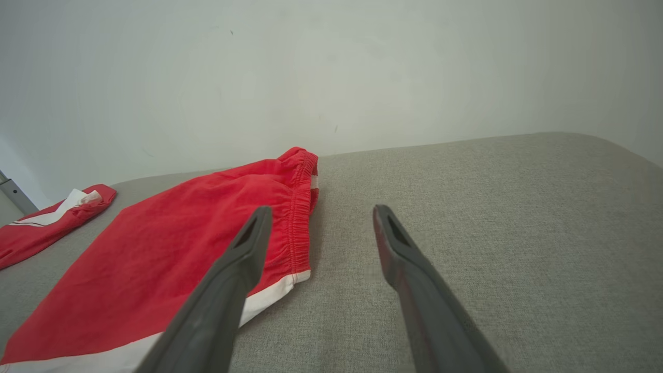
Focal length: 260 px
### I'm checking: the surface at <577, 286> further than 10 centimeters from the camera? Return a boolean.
True

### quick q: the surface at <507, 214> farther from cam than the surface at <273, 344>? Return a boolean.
True

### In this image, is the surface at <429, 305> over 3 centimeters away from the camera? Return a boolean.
True

